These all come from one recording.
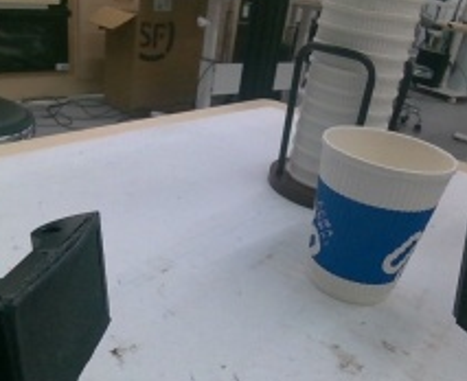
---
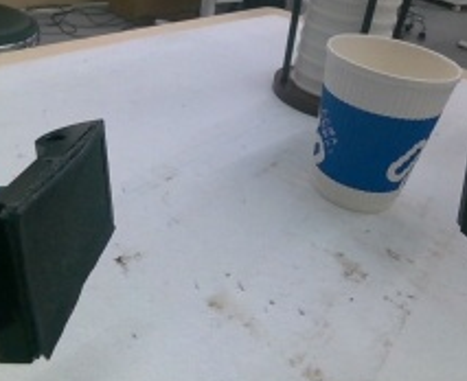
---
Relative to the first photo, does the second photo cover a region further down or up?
down

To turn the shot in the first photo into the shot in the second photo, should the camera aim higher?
no

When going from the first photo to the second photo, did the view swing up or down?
down

